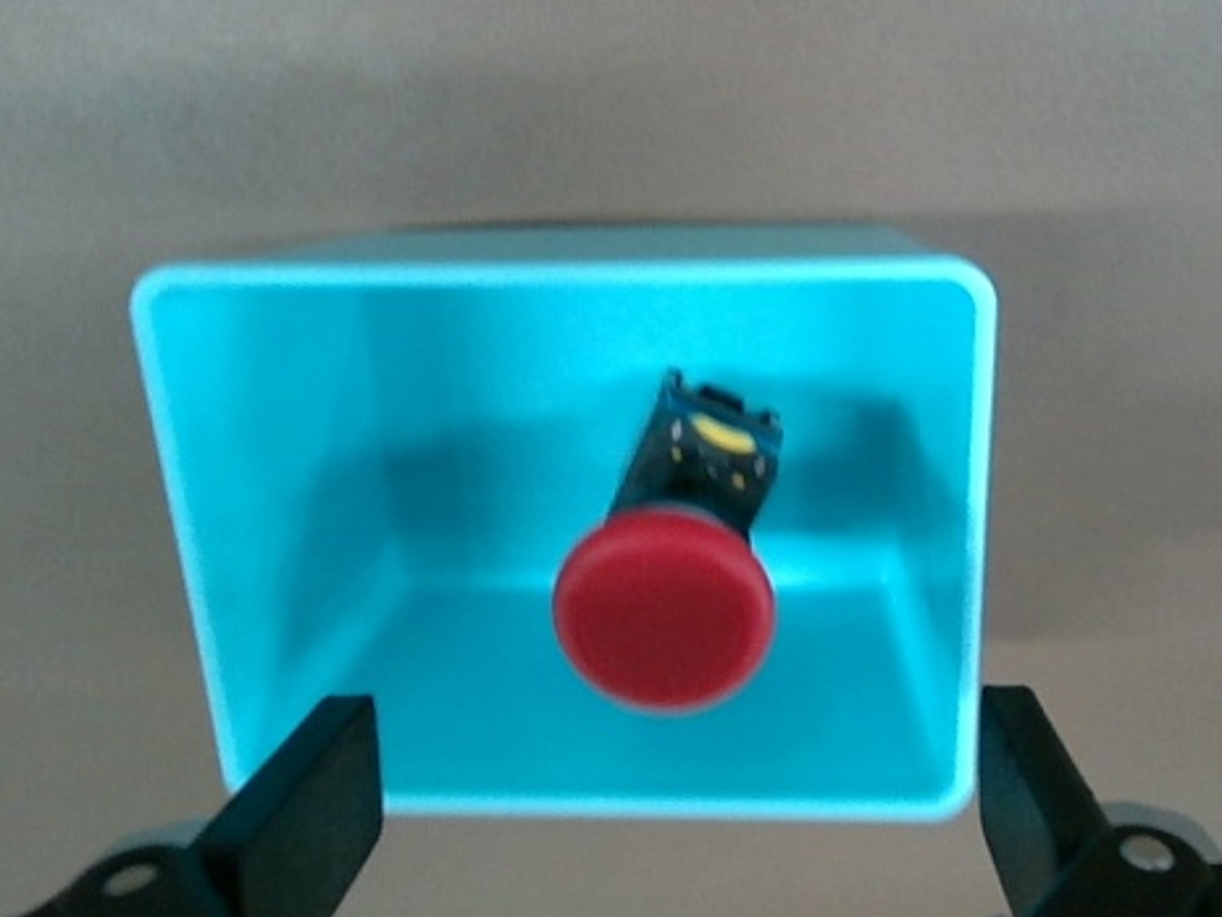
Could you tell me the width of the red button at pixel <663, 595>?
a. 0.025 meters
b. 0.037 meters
b

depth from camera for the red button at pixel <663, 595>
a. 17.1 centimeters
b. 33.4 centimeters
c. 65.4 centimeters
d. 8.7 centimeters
a

